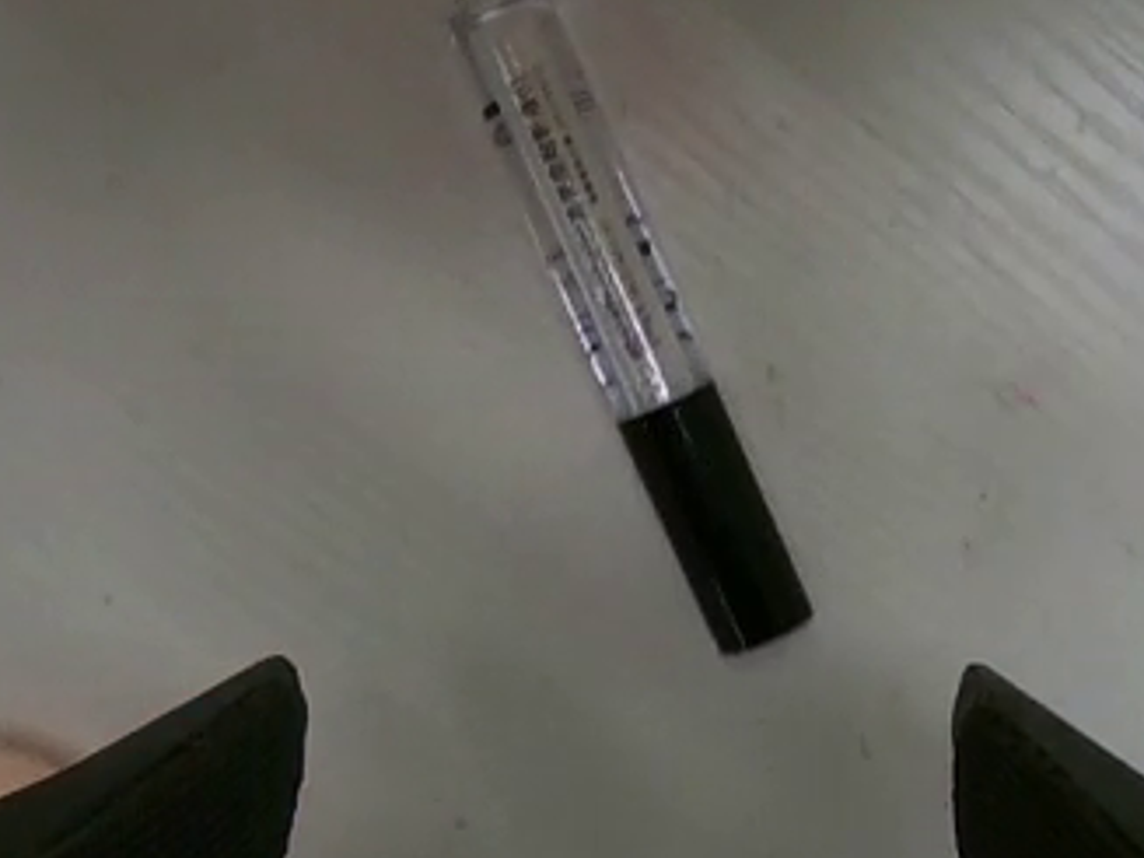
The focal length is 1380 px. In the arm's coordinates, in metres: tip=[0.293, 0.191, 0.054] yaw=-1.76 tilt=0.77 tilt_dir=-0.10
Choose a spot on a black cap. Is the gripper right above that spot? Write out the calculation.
Black cap: pixel (690, 460)
Going straight down, the gripper lands at: (660, 624)
Error right in the image: about 0.005 m
Error up in the image: about 0.023 m
Image right, in the arm's axes = (cos(yaw), sin(yaw)) = (cos(-1.76), sin(-1.76)) = (-0.188, -0.982)
Image up, in the arm's axes = (-sin(yaw), cos(yaw)) = (0.982, -0.188)
Move = error right * image right + error up * image up = 0.005 * (-0.188, -0.982) + 0.023 * (0.982, -0.188) = (0.022, -0.009) m
Goal = tip + move = (0.293, 0.191) + (0.022, -0.009) = (0.315, 0.182) m
Length of the move = sqrt(0.022^2 + (-0.009)^2) = 0.024 m
Lined up (within 0.02 m)? 0.024 >= 0.02, so no
